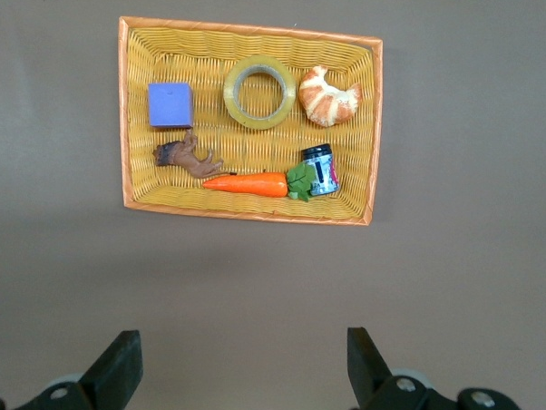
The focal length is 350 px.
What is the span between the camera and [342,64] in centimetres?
56.9

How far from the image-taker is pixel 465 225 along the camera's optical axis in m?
0.63

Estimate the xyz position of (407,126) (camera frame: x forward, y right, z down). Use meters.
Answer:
(0.606, 0.232, -0.135)

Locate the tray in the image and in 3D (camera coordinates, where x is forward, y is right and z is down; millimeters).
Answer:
[248, 28], at (514, -35, -259)

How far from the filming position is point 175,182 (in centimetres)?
59.8

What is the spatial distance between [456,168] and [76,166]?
0.66m

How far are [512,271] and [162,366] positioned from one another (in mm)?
671

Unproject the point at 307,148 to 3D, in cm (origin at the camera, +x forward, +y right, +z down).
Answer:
(60.4, 6.0, -9.7)

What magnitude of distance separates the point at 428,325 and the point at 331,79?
1.574 feet

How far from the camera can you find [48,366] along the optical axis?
2.077ft

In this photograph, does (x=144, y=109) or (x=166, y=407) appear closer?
(x=144, y=109)

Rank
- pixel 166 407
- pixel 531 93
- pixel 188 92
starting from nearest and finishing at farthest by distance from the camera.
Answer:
pixel 188 92 < pixel 531 93 < pixel 166 407

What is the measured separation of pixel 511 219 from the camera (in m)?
0.63

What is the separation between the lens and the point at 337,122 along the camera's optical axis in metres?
0.57

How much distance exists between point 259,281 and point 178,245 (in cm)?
15.9

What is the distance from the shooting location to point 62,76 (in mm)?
574

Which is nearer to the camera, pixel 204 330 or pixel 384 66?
pixel 384 66

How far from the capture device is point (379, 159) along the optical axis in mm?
612
